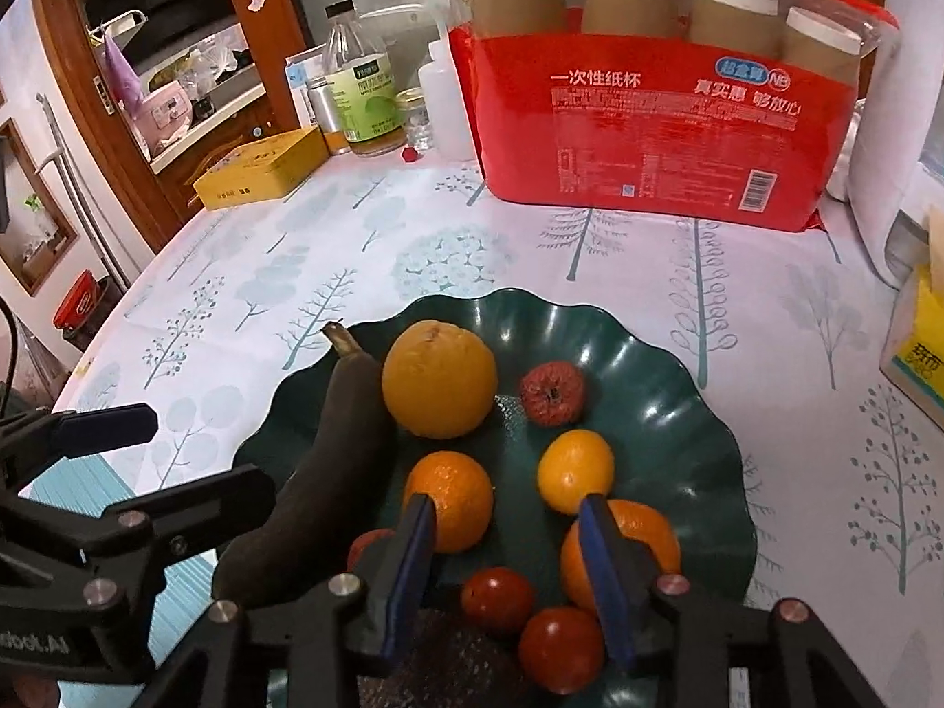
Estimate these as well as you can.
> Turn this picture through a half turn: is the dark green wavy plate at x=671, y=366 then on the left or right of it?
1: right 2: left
2: left
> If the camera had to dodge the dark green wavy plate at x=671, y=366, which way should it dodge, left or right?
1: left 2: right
1: left
